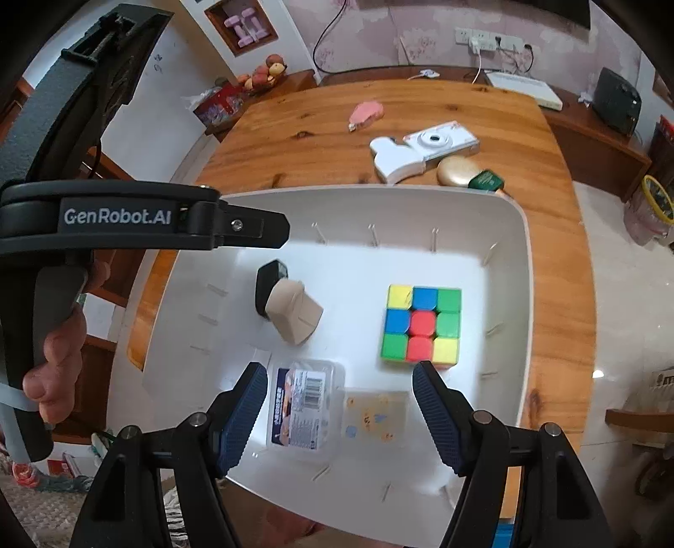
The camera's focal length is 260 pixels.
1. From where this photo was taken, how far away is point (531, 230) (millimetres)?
213 mm
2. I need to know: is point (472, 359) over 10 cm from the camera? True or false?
true
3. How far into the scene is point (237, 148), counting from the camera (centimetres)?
41.8 cm
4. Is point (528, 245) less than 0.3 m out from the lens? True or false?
true
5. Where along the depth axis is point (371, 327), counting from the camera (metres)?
0.231 m
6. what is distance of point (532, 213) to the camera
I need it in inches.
8.6 in
